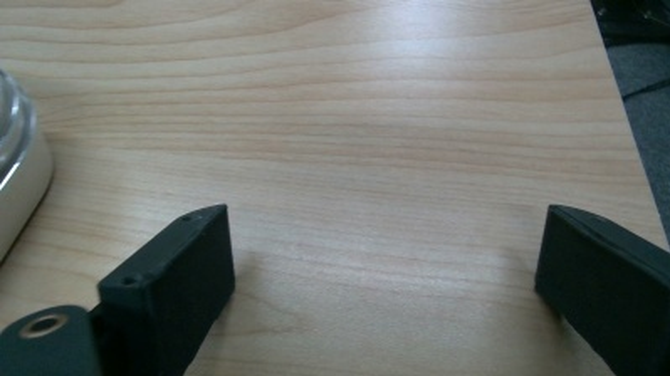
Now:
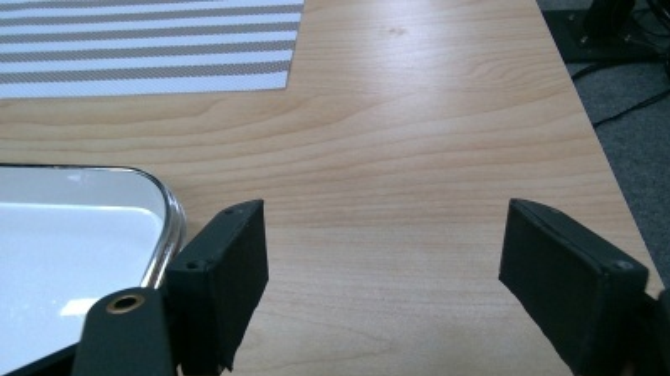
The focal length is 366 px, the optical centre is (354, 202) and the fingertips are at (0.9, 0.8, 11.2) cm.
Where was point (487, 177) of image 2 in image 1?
[466, 114]
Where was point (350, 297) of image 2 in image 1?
[256, 253]
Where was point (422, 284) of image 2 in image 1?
[356, 244]
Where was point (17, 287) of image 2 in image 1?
out of view
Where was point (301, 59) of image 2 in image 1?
out of view
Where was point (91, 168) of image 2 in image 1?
out of view
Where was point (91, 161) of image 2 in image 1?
out of view
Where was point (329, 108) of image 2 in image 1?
[278, 13]
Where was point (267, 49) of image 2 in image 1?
out of view
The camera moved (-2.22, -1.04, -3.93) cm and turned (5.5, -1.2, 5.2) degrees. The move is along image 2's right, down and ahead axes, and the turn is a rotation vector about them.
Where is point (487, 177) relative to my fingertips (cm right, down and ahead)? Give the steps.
Same point in image 1: (466, 114)
Lens distortion: small
Corrected for the turn = (466, 114) rotated by (-5.5, 1.2, -5.2) degrees = (465, 140)
Shift in y = 140 − 177 = -37 px
Pixels from centre = 140 − 202 = -62 px
Depth = (focal length × move down − pixels from centre × move ahead) ÷ shift = (366 × (-1.04) − (-62) × (-3.93)) ÷ (-37) = (-380.64 − 243.66) ÷ (-37) = -624.3 ÷ (-37) = 16.9 cm
Right of the camera = (x − centre x) × depth ÷ focal length = (487 − 354) × 16.9 ÷ 366 = 6.1 cm
Down from the camera = (y − centre y) × depth ÷ focal length = (177 − 202) × 16.9 ÷ 366 = -1.2 cm
Offset = (right, down, depth) − fingertips = (6.1, -1.2, 16.9) − (0.9, 0.8, 11.2) = (5.2, -2.0, 5.7) cm
Between the fingers? no
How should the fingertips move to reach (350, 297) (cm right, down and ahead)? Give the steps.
Same point in image 1: (256, 253)
Lens distortion: small
Corrected for the turn = (256, 253) rotated by (-5.5, 1.2, -5.2) degrees = (269, 298)
Shift in x = 269 − 350 = -81 px
Pixels from centre = 269 − 354 = -85 px
Depth = (focal length × move right − pixels from centre × move ahead) ÷ shift = (366 × (-2.22) − (-85) × (-3.93)) ÷ (-81) = (-812.52 − 334.05) ÷ (-81) = -1146.57 ÷ (-81) = 14.2 cm
Right of the camera = (x − centre x) × depth ÷ focal length = (350 − 354) × 14.2 ÷ 366 = -0.2 cm
Down from the camera = (y − centre y) × depth ÷ focal length = (297 − 202) × 14.2 ÷ 366 = 3.7 cm
Offset = (right, down, depth) − fingertips = (-0.2, 3.7, 14.2) − (0.9, 0.8, 11.2) = (-1.1, 2.9, 3.0) cm
Between the fingers? no
